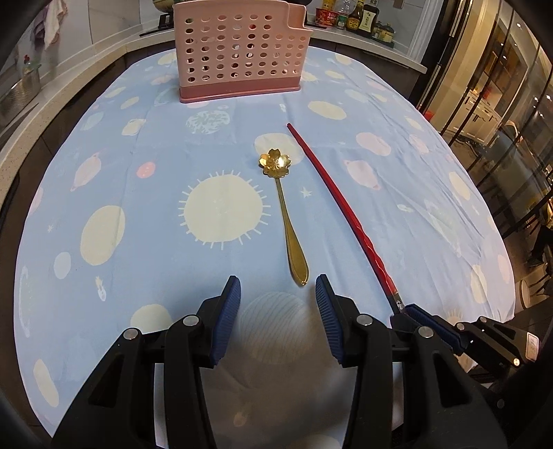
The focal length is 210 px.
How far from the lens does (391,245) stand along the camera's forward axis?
0.527 ft

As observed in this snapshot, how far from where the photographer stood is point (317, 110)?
0.253 m

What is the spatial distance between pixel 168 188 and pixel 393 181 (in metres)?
0.221

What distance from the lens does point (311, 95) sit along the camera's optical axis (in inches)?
10.98

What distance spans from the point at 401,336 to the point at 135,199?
20.2 cm

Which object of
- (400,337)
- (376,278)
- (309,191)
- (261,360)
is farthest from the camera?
(309,191)

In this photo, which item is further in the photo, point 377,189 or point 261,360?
point 377,189

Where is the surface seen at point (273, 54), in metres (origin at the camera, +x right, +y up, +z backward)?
(-0.005, 0.227, -0.218)

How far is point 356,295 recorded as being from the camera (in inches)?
5.33

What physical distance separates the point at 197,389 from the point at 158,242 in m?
0.116

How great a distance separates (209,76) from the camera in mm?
217

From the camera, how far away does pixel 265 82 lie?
0.253m

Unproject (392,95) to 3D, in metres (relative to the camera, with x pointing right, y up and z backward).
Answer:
(0.261, 0.293, -0.365)

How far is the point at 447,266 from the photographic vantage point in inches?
6.17

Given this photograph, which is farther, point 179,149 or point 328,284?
point 179,149

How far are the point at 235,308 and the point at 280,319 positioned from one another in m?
0.031

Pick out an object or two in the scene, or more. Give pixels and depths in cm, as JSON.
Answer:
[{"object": "gold spoon", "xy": [286, 214], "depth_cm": 16.2}, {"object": "worktop", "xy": [138, 207], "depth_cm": 14.8}, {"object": "pink caddy", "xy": [241, 51], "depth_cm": 19.9}, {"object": "red chopstick", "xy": [340, 201], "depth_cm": 17.5}]

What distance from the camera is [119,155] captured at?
0.174 metres
